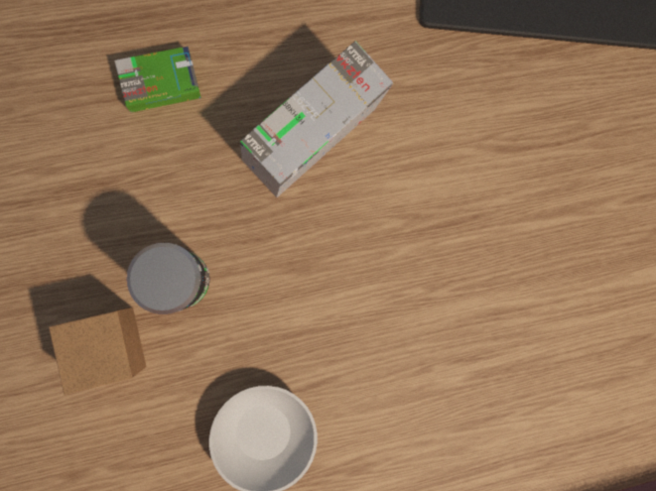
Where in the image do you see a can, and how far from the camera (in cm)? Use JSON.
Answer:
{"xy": [167, 279], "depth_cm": 48.1}

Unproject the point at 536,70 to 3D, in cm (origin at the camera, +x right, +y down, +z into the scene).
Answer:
(26.3, -22.0, 68.2)

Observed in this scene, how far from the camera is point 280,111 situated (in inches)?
21.35

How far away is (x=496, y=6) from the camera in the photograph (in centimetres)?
66.8

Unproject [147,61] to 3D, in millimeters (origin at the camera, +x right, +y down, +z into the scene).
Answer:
(-201, -203, 589)

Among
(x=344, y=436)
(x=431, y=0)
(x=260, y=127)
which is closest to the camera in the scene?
(x=260, y=127)

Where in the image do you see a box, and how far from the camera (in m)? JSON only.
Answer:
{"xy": [315, 119], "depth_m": 0.547}

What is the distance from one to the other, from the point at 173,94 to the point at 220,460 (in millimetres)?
405

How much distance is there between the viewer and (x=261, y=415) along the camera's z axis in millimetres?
599

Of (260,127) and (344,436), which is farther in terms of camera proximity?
(344,436)

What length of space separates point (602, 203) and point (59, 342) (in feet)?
2.134

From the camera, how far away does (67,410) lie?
574 mm

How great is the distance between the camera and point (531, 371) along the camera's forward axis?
65.3 centimetres

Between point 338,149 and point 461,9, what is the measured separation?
0.231 m

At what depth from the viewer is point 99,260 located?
590mm

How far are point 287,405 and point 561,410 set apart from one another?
1.108 feet

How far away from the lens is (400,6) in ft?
2.174

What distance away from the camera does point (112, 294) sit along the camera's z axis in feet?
1.935
